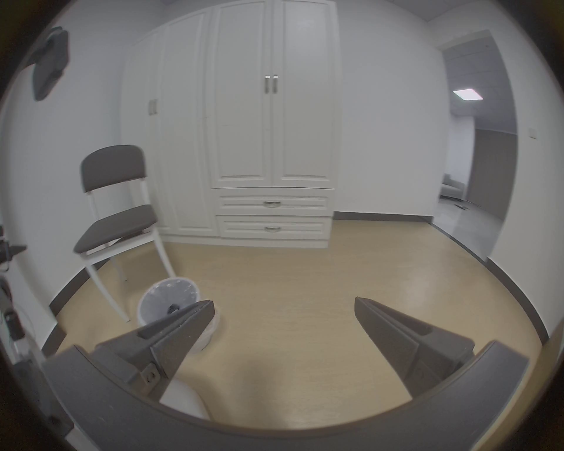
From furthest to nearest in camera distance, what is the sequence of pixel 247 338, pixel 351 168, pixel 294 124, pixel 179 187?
1. pixel 351 168
2. pixel 179 187
3. pixel 294 124
4. pixel 247 338

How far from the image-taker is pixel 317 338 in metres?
0.524

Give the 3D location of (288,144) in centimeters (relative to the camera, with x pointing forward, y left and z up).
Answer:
(80.4, -3.9, 46.3)

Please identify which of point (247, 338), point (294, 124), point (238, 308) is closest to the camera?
point (247, 338)

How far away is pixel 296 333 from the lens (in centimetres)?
54.9

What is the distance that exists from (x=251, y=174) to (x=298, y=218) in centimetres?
41.0

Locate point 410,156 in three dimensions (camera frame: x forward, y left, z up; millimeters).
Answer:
(1240, -1383, 744)

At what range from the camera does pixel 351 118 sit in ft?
3.745

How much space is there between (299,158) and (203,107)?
26.07 inches

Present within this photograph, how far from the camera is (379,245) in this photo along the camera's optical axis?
3.723 ft

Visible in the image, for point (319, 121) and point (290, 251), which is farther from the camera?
point (290, 251)

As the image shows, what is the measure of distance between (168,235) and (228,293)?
2.711 ft

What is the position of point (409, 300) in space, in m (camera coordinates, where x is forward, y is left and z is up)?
(0.630, -0.703, -0.407)

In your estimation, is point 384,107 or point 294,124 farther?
point 384,107

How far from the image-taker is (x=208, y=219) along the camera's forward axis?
3.370 ft

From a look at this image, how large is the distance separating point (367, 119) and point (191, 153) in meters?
1.512

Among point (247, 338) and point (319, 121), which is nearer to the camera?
point (247, 338)

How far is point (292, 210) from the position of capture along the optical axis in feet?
3.178

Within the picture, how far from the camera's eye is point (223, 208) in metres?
0.981

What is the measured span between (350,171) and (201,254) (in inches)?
58.78

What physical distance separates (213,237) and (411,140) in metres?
2.139

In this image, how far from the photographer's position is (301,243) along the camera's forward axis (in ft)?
3.602

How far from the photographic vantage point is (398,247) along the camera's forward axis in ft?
3.584
